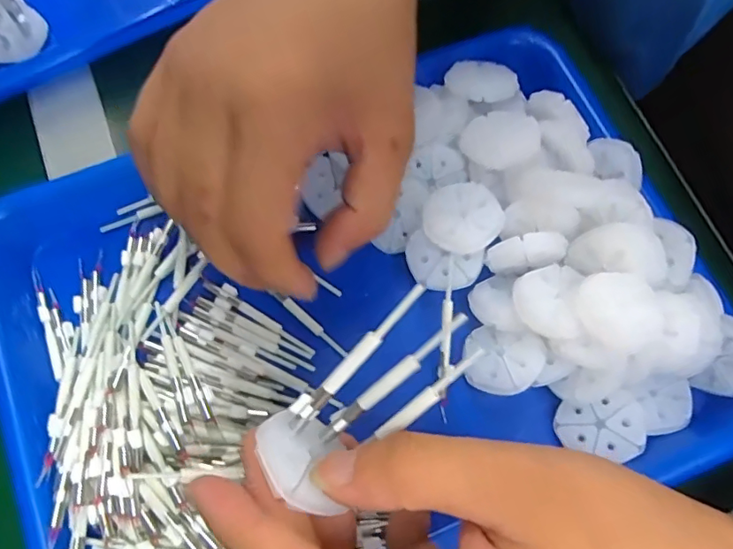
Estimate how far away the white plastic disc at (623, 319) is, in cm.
23.6
